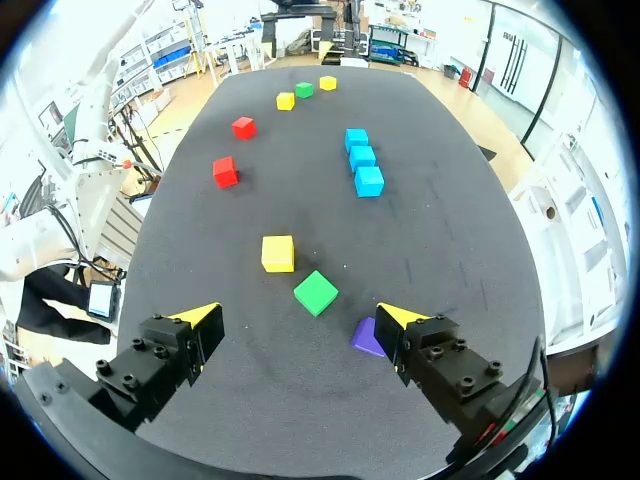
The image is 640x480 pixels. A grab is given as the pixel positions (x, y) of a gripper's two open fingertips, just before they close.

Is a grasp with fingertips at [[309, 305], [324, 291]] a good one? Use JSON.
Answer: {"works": false, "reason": "too_narrow"}

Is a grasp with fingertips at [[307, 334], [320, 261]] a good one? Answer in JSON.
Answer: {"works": true}

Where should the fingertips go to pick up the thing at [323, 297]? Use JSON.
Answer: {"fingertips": [[297, 314], [333, 279]]}

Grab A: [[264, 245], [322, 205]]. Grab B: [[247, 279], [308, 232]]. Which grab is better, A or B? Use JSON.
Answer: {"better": "B", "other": "slips"}

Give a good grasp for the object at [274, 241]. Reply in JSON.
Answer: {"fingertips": [[258, 258], [304, 257]]}

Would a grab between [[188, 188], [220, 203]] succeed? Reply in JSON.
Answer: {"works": false, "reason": "misses"}

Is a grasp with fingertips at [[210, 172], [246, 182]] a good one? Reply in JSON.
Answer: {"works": true}

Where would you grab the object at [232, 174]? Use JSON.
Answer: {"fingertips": [[212, 180], [244, 171]]}

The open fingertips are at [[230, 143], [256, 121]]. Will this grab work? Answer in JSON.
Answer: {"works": true}

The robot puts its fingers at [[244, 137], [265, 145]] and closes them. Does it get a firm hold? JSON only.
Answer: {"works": false, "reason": "finger_hits_object"}

